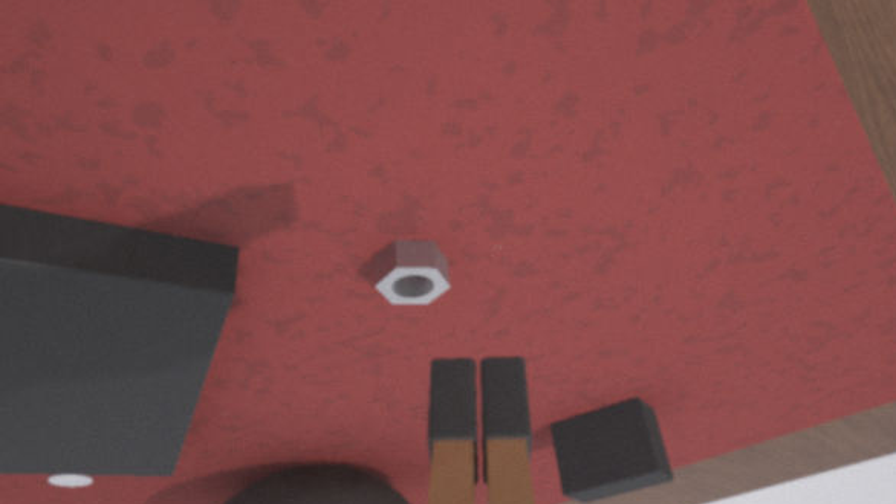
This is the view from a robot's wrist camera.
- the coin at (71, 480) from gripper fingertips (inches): 16.4
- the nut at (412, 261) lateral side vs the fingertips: left
